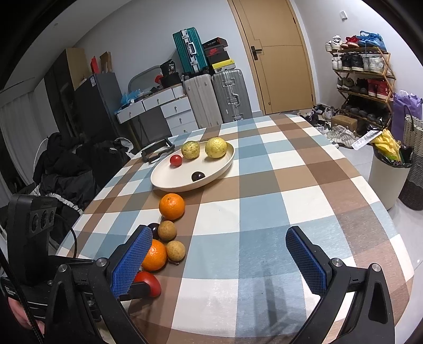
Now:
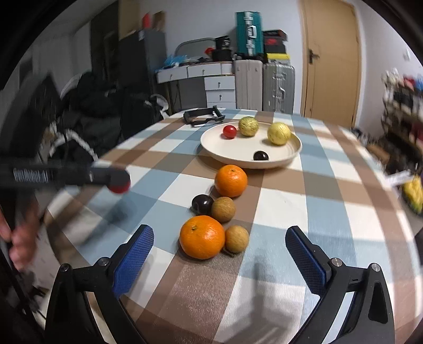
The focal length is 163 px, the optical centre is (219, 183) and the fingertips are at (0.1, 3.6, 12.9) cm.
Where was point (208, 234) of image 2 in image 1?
[151, 252]
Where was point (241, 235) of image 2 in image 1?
[175, 247]
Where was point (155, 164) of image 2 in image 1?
[123, 207]
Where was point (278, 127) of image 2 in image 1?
[212, 143]
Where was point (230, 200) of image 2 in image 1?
[169, 223]
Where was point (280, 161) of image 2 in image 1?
[213, 174]
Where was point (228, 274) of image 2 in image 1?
[175, 278]
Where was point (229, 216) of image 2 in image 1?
[171, 234]
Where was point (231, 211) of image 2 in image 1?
[170, 230]
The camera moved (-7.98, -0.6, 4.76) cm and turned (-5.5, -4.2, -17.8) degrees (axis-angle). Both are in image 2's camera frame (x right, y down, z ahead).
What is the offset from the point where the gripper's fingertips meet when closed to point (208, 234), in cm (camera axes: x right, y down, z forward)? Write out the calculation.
Match in image 1: (151, 252)
Lens distortion: too large to triangulate
Estimated depth: about 13.6 cm
Right of the camera = (x - centre x) * depth / focal length = (208 - 219) * 13.6 / 163 = -0.9 cm
Down from the camera = (y - centre y) * depth / focal length = (234 - 183) * 13.6 / 163 = 4.3 cm
From the fingertips = (right, down, depth) - fingertips = (-0.9, 4.3, 13.6) - (0.1, 3.6, 12.9) = (-1.0, 0.7, 0.7) cm
Between the fingers? yes
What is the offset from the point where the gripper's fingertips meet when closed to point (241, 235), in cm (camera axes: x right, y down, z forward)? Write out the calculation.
Match in image 1: (175, 247)
Lens distortion: too large to triangulate
Estimated depth: about 14.6 cm
Right of the camera: about 2.1 cm
Down from the camera: about 4.9 cm
From the fingertips = (right, down, depth) - fingertips = (2.1, 4.9, 14.6) - (0.1, 3.6, 12.9) = (2.0, 1.3, 1.7) cm
Between the fingers? maybe
